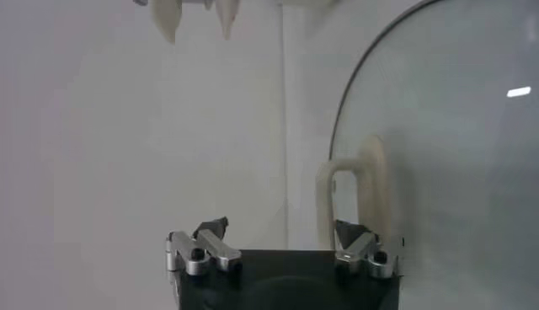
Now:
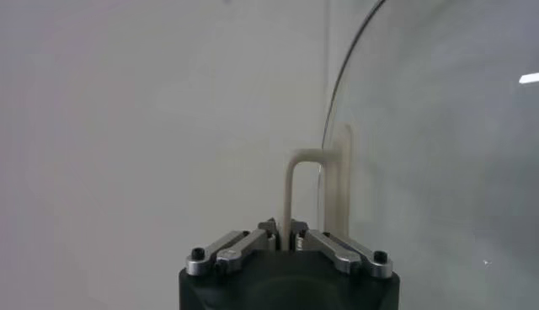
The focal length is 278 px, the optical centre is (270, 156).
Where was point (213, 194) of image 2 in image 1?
[167, 233]
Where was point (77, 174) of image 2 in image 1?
[7, 226]
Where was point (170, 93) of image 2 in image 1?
[115, 130]
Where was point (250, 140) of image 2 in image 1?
[203, 174]
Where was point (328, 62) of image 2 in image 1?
[278, 92]
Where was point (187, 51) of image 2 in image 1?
[131, 86]
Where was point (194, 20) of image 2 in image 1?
[137, 55]
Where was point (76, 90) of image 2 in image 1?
[4, 132]
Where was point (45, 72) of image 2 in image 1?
out of view
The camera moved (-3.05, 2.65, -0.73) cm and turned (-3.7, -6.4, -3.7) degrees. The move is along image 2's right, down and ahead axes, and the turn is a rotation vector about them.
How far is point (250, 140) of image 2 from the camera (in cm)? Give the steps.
Match in image 1: (203, 174)
Lens distortion: small
With the camera's turn undone = (203, 174) rotated by (3.7, 6.4, 3.7) degrees = (235, 153)
Disparity in x = 235 - 250 = -15 px
Pixels from centre = 235 - 270 = -35 px
Depth = (focal length * move right - pixels from centre * move ahead) / disparity = (278 * (-3.05) - (-35) * (-0.73)) / (-15) = (-847.9 - 25.55) / (-15) = -873.45 / (-15) = 58.2 cm
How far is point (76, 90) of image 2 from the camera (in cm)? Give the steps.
Match in image 1: (4, 132)
Lens distortion: small
With the camera's turn undone = (4, 132) rotated by (3.7, 6.4, 3.7) degrees = (58, 102)
Disparity in x = 58 - 76 = -18 px
Pixels from centre = 58 - 270 = -212 px
Depth = (focal length * move right - pixels from centre * move ahead) / disparity = (278 * (-3.05) - (-212) * (-0.73)) / (-18) = (-847.9 - 154.76) / (-18) = -1002.66 / (-18) = 55.7 cm
